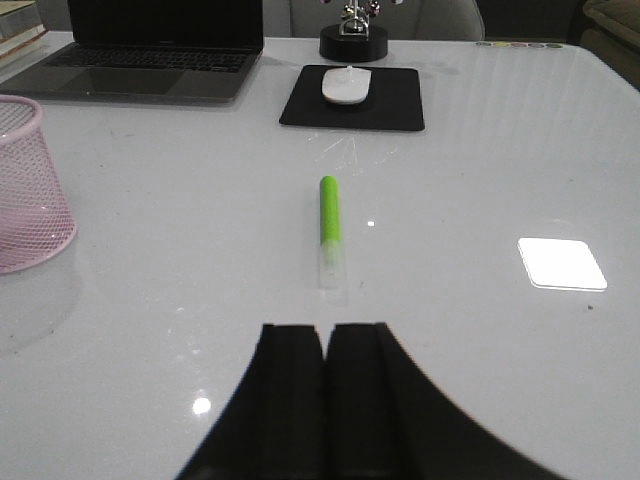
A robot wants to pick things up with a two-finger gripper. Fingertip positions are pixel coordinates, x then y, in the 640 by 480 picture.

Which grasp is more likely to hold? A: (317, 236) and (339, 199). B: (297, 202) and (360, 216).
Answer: B

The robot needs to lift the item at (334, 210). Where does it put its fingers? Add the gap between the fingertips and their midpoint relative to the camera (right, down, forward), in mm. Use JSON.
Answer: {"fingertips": [[307, 217], [350, 217]], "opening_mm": 36, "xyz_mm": [10, -9, 408]}

